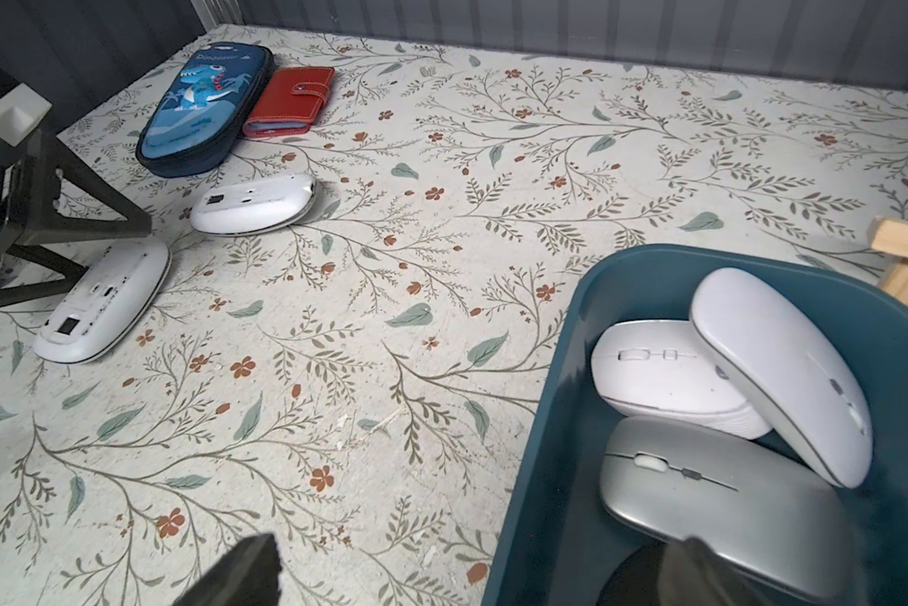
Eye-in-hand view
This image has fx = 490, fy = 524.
- How much more must the gripper move forward for its fingers to be level with the silver mouse located at <682, 481> in inches? No need to be exact. Tell me briefly.
- 4 in or so.
- How far forward is the slim white mouse located at <780, 360>, measured from the fingertips along where the gripper points in inches? No need to be exact. Tell me briefly.
- 5 in.
- What's the distance from my viewpoint to the white boxed mouse located at <246, 208> in inches? No need to be exact. Tell me briefly.
- 16 in from the camera.
- In this picture, the slim white mouse located at <780, 360> is left of the gripper or right? Tell me briefly.
- Right!
- does the gripper need to shift right to line up with the silver mouse located at <682, 481>
Yes or no?
- Yes.
